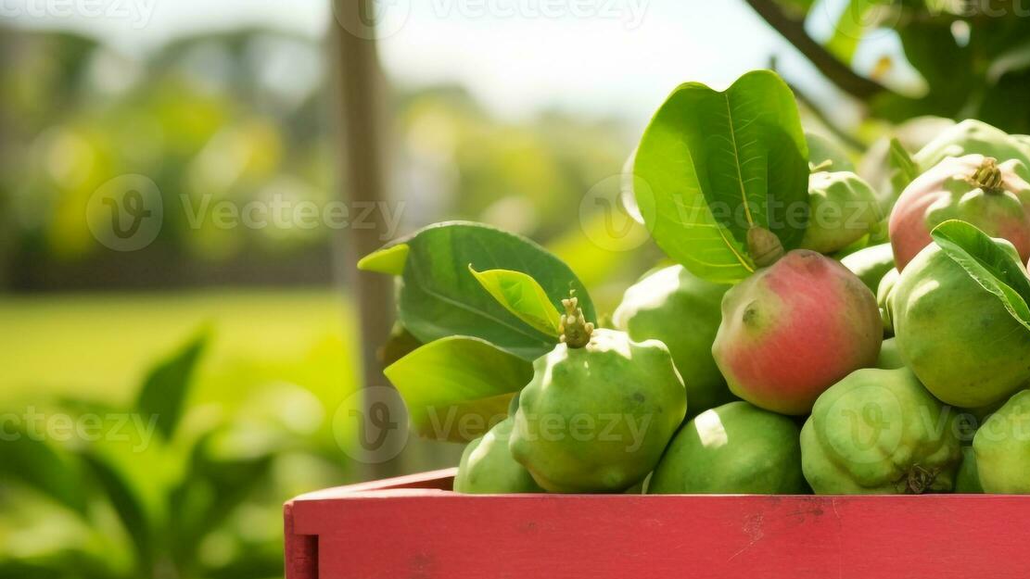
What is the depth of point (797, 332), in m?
1.648
